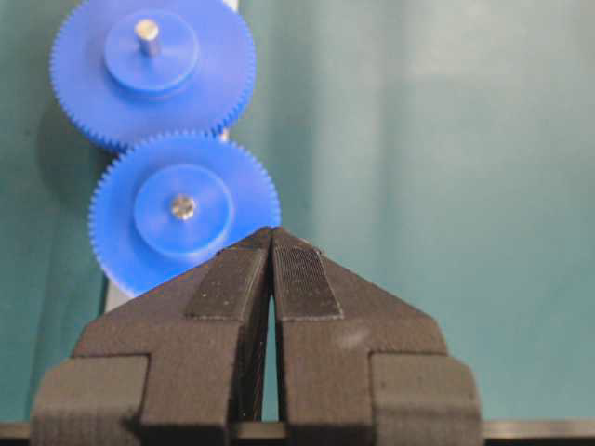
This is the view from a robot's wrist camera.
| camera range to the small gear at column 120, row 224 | 30.7 cm |
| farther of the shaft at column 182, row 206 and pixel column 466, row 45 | pixel column 466, row 45 |
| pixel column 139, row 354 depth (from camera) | 8.9 cm |
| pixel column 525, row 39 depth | 47.6 cm |
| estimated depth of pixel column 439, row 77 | 45.2 cm |
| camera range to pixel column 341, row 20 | 47.3 cm |
